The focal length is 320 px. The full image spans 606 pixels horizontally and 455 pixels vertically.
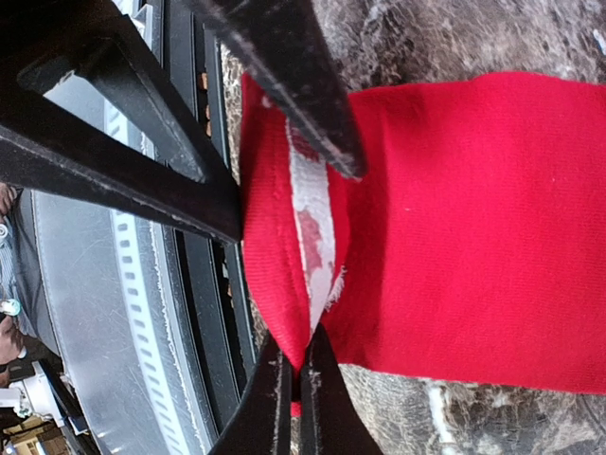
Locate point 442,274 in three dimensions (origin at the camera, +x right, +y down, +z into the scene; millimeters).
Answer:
(38, 12, 77)

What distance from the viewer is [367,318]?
88 millimetres

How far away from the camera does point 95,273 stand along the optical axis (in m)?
0.240

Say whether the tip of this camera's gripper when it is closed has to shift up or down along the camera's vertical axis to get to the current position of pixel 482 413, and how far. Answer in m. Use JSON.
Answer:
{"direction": "down", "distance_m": 0.029}

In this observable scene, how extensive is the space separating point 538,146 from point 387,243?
0.047 meters

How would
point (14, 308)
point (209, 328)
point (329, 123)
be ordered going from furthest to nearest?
point (14, 308), point (209, 328), point (329, 123)

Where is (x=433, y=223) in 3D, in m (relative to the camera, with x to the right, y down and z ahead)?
(0.035, -0.001, 0.077)

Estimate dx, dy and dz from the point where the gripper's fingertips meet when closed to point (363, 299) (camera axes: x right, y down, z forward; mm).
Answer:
(18, -10, 8)

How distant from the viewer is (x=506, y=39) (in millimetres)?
65

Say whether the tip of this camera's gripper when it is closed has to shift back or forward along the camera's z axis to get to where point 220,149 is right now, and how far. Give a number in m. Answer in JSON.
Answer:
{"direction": "forward", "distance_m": 0.053}

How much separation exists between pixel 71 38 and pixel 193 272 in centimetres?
12.2

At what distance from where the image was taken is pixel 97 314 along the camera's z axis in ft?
0.840

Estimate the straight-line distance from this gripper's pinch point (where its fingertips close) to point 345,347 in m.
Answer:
0.018

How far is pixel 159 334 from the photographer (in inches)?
7.02

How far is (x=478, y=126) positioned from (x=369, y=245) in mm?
43

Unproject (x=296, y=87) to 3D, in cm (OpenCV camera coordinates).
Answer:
(0.0, -1.8, 3.9)

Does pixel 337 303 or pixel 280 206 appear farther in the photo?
pixel 337 303

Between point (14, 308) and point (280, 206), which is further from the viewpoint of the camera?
point (14, 308)

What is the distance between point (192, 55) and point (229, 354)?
0.148 metres

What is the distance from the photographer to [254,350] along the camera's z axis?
136 mm

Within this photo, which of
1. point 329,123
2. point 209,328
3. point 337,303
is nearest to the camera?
point 329,123

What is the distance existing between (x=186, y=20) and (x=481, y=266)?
17.3 centimetres

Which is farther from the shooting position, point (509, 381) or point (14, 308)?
point (14, 308)

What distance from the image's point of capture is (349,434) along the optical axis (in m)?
0.043

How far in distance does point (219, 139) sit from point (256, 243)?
3.10 inches

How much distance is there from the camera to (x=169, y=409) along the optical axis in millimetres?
191

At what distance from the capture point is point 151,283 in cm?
17.4
